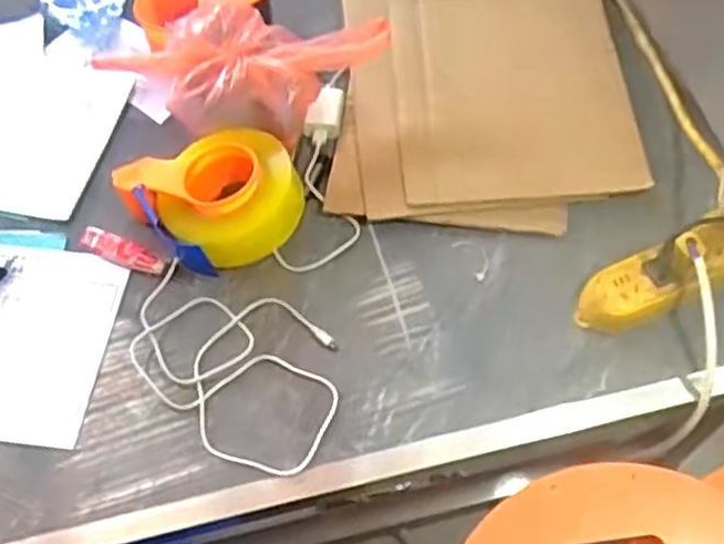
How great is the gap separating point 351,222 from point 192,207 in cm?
15.9

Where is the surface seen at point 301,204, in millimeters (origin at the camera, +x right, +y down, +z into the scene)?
(-61, -68, 772)

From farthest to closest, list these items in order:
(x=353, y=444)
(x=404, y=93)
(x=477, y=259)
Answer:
(x=404, y=93)
(x=477, y=259)
(x=353, y=444)

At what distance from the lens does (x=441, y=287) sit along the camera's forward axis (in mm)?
744

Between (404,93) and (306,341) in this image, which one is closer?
(306,341)

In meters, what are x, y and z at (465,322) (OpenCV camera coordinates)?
(0.099, 0.049, 0.730)

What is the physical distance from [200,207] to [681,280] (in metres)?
0.456

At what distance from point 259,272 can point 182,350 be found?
11.1 cm

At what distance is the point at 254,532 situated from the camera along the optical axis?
0.968 metres

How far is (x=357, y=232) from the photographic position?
30.60 inches

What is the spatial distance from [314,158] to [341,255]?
0.394ft

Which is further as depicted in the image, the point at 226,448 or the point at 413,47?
the point at 413,47

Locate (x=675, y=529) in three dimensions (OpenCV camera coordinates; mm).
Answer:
(223, 182, 536)

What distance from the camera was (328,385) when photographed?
70.3 cm

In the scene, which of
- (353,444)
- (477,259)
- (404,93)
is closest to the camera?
(353,444)

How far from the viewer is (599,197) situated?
30.65 inches

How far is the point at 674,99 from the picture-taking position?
834mm

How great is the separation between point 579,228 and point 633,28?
0.921 ft

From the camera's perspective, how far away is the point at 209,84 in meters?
0.763

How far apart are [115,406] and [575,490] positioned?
41.6 cm

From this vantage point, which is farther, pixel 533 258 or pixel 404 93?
pixel 404 93

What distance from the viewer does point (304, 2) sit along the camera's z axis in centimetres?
98.0

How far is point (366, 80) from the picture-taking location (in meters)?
0.855
